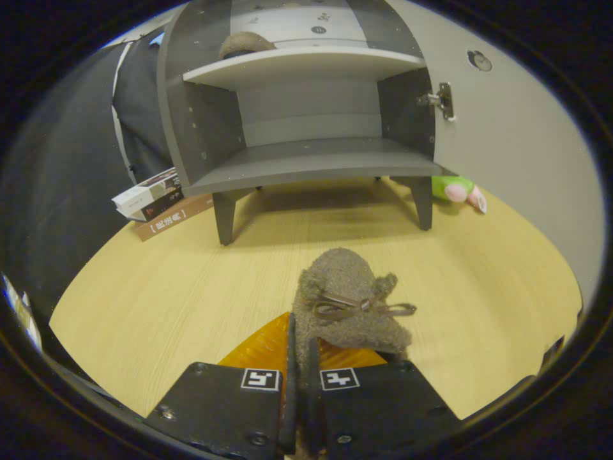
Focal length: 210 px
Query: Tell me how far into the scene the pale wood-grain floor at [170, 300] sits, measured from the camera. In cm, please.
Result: 23.3 cm
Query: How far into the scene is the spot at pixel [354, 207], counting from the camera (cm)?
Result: 38.4 cm
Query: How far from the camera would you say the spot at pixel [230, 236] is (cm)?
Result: 31.3 cm
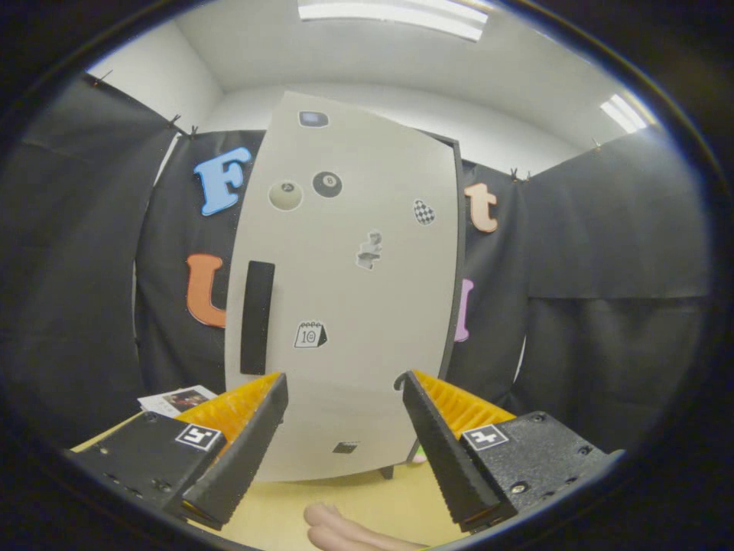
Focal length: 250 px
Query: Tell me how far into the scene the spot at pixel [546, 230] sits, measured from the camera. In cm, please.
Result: 96.2 cm
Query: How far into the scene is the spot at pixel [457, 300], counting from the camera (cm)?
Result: 41.6 cm
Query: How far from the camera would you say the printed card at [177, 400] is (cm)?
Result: 46.8 cm
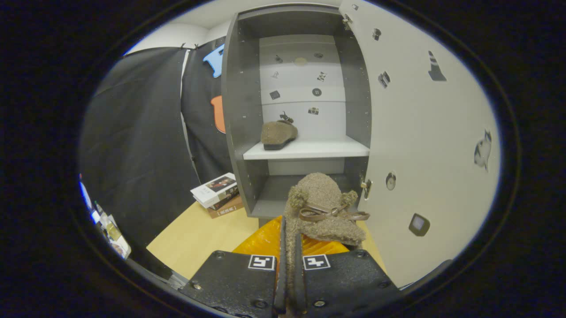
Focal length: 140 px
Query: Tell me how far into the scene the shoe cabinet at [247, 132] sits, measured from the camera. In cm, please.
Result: 41.0 cm
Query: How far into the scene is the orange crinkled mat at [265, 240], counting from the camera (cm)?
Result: 9.5 cm
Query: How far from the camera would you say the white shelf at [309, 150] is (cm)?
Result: 37.7 cm
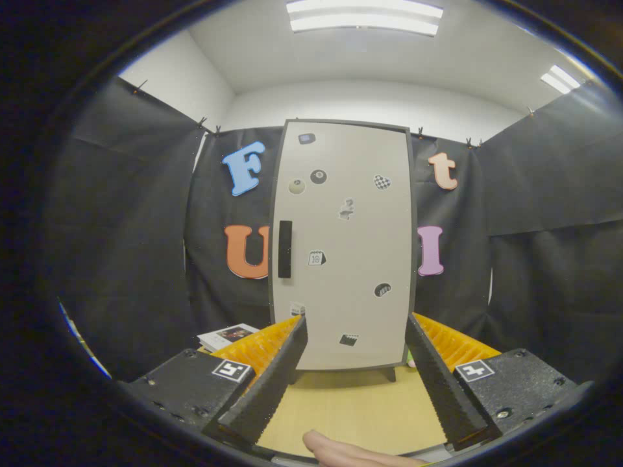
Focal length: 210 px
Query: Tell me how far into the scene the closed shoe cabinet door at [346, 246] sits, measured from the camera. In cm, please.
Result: 50.7 cm
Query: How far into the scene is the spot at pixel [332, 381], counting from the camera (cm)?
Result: 53.7 cm
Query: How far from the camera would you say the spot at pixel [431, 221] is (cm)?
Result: 101.4 cm
